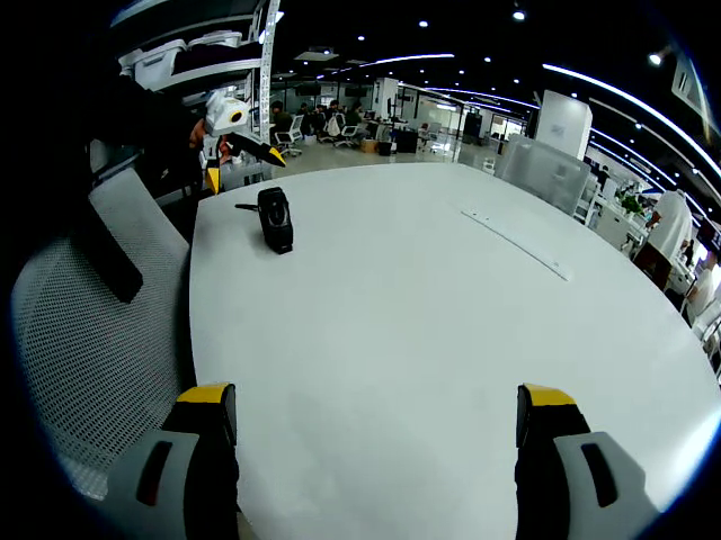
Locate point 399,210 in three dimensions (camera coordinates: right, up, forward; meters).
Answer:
(0.065, 0.145, 0.515)

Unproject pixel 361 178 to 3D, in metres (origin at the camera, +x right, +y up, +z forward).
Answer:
(-0.028, 0.302, 0.693)

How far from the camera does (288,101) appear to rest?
15.497 ft

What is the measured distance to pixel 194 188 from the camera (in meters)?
0.84

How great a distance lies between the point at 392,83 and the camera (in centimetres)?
459.7

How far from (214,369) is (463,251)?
41.3 cm

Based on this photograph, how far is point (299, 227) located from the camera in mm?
423

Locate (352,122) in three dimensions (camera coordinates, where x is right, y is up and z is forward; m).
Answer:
(-0.391, 3.320, 4.365)

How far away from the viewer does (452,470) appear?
0.463 ft

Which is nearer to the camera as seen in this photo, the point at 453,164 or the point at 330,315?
the point at 330,315

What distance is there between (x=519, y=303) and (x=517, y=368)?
4.78 inches

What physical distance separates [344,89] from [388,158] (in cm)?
315.2

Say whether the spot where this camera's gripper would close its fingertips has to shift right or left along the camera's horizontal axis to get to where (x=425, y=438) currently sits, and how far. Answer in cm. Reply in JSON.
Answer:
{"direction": "right", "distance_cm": 4.3}

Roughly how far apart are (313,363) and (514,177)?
3.960 ft

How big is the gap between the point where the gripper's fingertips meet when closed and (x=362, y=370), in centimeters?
9.8

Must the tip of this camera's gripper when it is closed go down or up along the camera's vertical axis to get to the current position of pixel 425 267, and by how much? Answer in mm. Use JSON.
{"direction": "up", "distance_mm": 75}

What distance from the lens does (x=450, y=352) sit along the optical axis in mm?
240

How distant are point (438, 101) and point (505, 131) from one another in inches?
75.56

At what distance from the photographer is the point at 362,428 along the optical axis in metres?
0.17

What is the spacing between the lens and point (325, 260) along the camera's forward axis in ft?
1.15

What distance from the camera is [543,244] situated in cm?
47.5

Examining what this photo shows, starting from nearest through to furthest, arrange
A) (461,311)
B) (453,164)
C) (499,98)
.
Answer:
(461,311)
(453,164)
(499,98)

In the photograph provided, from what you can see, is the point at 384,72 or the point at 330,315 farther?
the point at 384,72

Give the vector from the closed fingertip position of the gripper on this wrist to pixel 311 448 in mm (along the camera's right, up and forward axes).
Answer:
(-52, -79, 28)

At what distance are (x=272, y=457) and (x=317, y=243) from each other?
0.32 meters

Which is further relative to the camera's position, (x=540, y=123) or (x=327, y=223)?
(x=540, y=123)

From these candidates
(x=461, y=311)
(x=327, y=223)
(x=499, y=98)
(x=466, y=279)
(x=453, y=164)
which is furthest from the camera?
(x=499, y=98)
